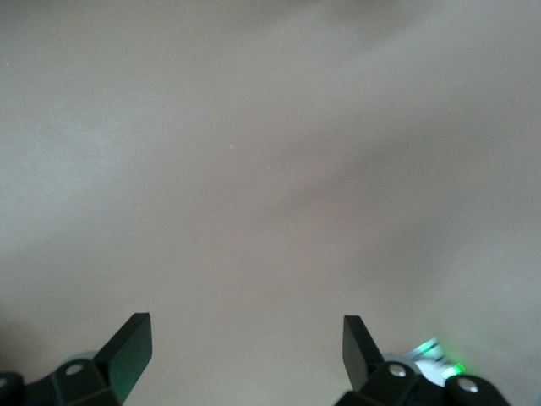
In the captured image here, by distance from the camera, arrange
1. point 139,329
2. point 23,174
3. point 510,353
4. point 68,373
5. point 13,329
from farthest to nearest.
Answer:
point 510,353 → point 13,329 → point 23,174 → point 139,329 → point 68,373

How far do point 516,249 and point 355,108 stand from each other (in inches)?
17.15

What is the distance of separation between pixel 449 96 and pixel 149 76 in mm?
483

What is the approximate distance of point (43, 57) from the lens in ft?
1.463

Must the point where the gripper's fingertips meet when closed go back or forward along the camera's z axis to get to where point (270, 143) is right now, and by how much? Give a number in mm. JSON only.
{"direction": "forward", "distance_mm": 355}

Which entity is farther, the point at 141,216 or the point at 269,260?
the point at 269,260

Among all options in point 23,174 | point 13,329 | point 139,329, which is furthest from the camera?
point 13,329

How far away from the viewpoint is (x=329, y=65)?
50.7 cm

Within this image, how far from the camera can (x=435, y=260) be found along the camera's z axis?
2.016 ft

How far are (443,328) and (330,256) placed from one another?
0.297 m

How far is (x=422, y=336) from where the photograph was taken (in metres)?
0.649

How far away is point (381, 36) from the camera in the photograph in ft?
1.670

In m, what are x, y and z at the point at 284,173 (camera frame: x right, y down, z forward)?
(0.019, -0.050, 0.533)

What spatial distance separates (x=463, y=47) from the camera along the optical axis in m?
0.533

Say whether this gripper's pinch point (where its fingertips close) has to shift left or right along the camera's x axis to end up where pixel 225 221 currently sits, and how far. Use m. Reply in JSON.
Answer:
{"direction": "left", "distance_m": 0.067}

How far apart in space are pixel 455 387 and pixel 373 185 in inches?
19.23

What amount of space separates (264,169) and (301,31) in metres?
0.215

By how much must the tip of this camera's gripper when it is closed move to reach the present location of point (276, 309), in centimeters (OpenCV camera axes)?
(1.8, 13.0, 42.3)

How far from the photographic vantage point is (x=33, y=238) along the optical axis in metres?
0.495

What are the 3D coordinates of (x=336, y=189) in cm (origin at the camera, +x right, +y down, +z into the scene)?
(10.7, -2.4, 55.3)

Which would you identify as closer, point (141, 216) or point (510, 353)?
point (141, 216)

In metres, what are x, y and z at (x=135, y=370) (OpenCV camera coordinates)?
(-0.055, 0.067, 0.131)

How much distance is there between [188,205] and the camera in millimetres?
521

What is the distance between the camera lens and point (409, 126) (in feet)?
1.800

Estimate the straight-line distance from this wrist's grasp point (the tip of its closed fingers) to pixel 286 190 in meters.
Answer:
0.387

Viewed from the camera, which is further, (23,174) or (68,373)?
(23,174)

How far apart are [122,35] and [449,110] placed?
0.527 metres
